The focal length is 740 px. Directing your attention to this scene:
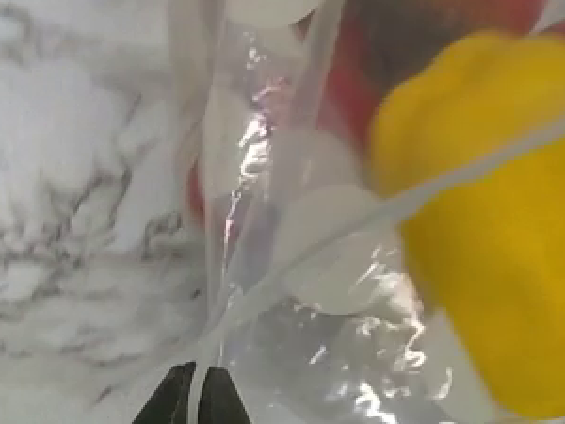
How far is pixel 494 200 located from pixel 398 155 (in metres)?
0.024

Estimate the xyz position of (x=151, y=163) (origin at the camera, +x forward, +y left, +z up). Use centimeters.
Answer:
(27.6, 4.9, 1.8)

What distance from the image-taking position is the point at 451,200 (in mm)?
169

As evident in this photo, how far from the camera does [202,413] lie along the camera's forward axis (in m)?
0.113

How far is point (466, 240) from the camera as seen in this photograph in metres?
0.168

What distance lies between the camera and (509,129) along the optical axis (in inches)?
6.56

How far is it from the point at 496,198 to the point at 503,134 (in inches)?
0.55

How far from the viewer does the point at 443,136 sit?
169mm

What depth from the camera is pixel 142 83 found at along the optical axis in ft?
0.906

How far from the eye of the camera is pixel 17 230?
26.2cm

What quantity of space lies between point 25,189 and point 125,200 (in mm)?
36

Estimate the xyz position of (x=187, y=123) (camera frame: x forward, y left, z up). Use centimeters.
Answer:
(28.1, 3.6, 3.3)

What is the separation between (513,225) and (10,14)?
7.54 inches

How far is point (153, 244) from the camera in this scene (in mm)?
275

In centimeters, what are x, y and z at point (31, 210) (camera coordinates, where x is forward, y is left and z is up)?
(26.3, 9.1, 0.1)

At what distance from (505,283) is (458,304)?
0.012 meters

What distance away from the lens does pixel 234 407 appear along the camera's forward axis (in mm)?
116
